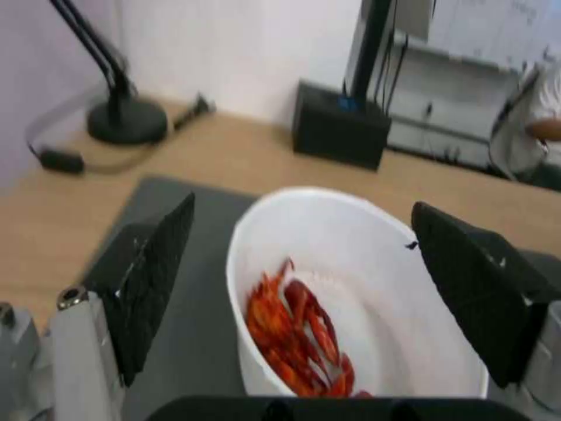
sensor-to-spot at pixel x=288, y=55 distance: 0.676 m
camera depth of the bowl located at x=351, y=292: 0.361 m
the spot at pixel x=33, y=298/the spot at pixel x=335, y=29 closer to camera: the spot at pixel x=33, y=298
